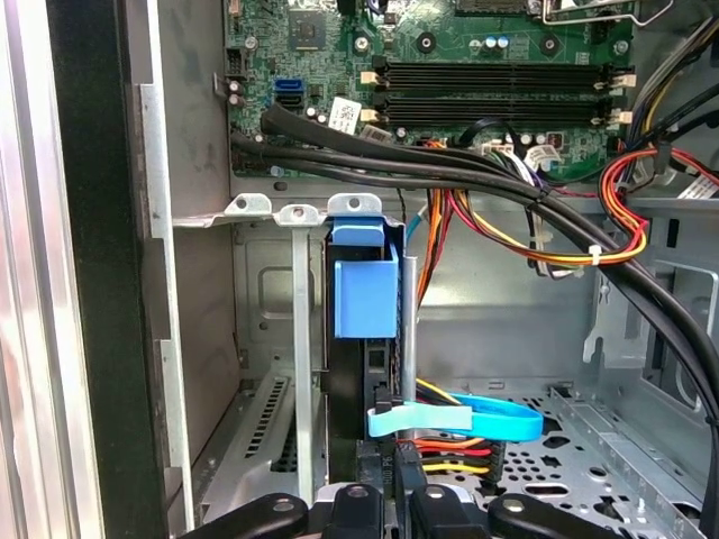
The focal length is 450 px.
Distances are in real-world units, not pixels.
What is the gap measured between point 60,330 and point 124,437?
1.51 inches

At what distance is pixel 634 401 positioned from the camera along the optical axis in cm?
26.8

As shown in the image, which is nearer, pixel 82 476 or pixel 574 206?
pixel 82 476

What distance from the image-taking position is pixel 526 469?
23.0 cm

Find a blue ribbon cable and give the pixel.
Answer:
(461, 417)

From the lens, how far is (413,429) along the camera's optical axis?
0.510ft

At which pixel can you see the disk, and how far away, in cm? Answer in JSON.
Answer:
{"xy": [365, 299], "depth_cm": 14.9}

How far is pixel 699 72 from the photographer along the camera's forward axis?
27.6 cm

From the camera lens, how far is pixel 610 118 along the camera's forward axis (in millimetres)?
262

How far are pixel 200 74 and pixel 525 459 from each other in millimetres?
268

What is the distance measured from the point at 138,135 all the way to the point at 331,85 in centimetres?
16.6

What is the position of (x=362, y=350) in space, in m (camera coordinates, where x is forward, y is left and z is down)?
(0.157, -0.001, 0.027)

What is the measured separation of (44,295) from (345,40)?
21.7cm

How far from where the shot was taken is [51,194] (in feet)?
0.408

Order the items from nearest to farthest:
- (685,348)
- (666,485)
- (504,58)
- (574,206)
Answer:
(685,348) < (666,485) < (504,58) < (574,206)

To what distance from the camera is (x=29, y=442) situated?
137 millimetres

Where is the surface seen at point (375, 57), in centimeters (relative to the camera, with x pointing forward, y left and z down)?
(25.3, -0.9, -12.4)

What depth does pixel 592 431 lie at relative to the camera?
253 millimetres

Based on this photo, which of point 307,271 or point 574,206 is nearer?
point 307,271
